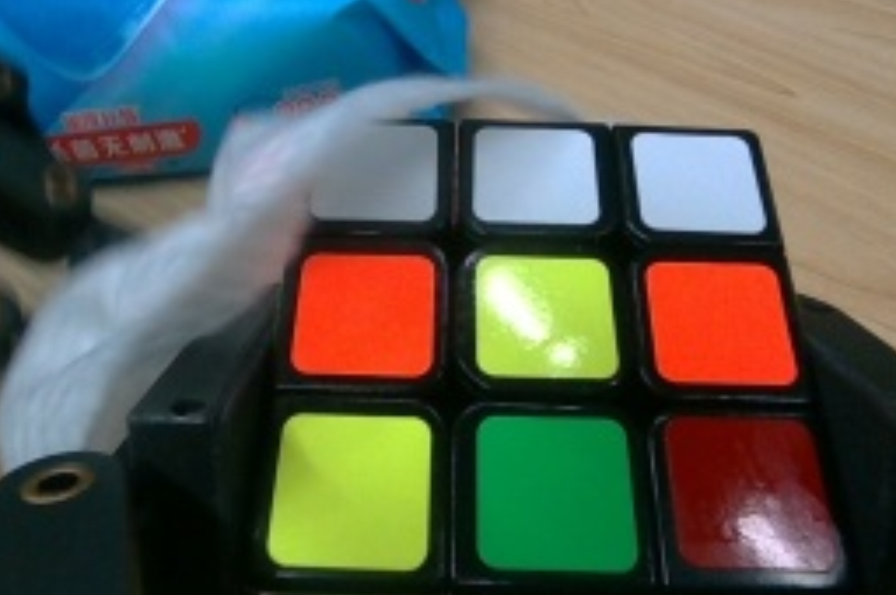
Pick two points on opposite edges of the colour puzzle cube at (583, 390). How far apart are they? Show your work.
True size ≈ 5.7 cm
Edges: (274, 390), (813, 390)
Size in the image = 813 - 274 = 539 px
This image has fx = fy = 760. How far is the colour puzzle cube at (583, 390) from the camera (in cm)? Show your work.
Depth = focal length * true size / size in the image = 760 * 5.7 / 539 = 8.0 cm
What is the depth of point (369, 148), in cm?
9.8
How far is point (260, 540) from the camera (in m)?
0.073
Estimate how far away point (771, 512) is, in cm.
7.4
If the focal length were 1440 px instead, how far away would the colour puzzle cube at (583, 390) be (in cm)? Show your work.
Depth = focal length * true size / size in the image = 1440 * 5.7 / 539 = 15.2 cm
